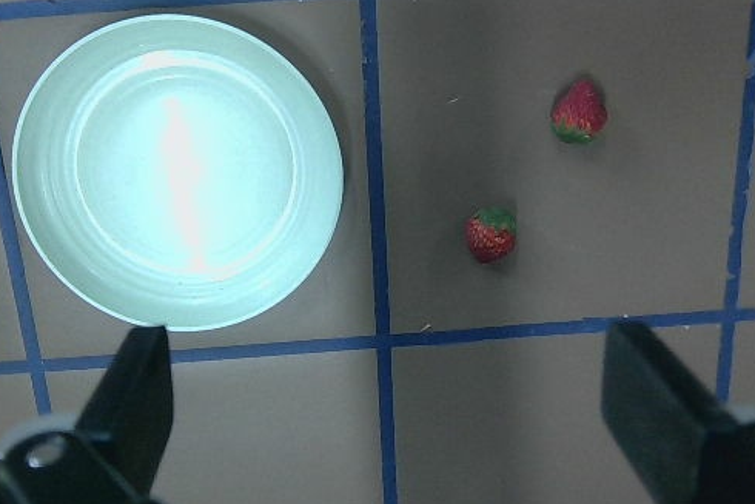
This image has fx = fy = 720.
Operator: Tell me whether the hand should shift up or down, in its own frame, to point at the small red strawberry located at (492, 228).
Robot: down
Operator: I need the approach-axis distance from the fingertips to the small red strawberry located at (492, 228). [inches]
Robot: 11.2 inches
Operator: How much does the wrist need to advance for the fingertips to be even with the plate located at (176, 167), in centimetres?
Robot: 29.0 centimetres
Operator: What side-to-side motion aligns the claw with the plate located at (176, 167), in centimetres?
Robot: 11.7 centimetres left
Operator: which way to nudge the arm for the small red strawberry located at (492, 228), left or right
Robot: right
